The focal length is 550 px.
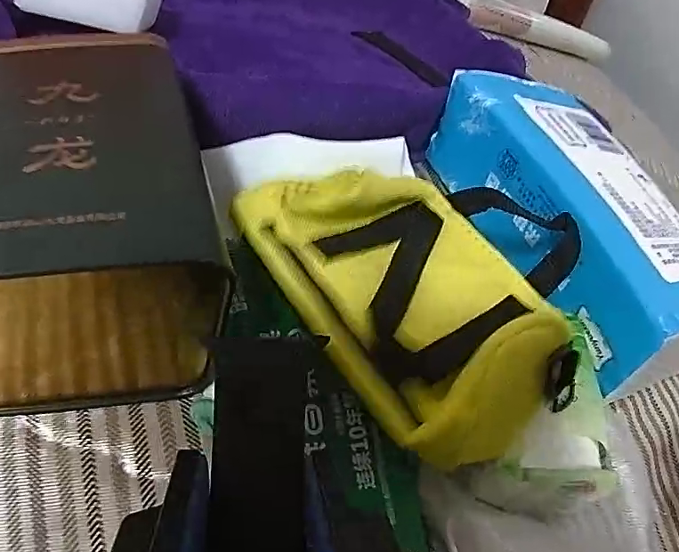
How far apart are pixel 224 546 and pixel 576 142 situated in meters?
0.222

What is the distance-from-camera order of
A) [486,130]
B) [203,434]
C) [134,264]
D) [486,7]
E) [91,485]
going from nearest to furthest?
[134,264]
[91,485]
[203,434]
[486,130]
[486,7]

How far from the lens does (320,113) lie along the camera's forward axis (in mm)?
236

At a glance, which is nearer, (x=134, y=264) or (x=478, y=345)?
(x=134, y=264)

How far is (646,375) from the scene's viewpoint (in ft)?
0.646

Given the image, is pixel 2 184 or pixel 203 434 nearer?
pixel 2 184

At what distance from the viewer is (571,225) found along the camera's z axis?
0.193 metres

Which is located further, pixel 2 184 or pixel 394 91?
pixel 394 91

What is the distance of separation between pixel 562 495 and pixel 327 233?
0.369 ft

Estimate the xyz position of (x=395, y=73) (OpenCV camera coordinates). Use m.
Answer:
(0.040, -0.134, 0.344)

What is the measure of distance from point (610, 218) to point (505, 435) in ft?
0.335

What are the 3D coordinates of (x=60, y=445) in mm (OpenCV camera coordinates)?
(-79, 48, 136)

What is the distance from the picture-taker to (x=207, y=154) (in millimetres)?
215

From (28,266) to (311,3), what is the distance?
34.8cm

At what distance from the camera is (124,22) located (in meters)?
0.266

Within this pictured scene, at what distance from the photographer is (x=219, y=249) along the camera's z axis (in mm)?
123

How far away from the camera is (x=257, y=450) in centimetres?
11.2

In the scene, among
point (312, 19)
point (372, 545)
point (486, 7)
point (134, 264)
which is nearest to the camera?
point (372, 545)

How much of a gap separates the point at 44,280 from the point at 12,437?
6.4 cm

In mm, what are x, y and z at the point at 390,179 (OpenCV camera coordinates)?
(18, -33, 186)

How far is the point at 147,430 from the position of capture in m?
0.149

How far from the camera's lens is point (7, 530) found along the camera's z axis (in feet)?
0.379

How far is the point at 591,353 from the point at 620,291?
0.093ft
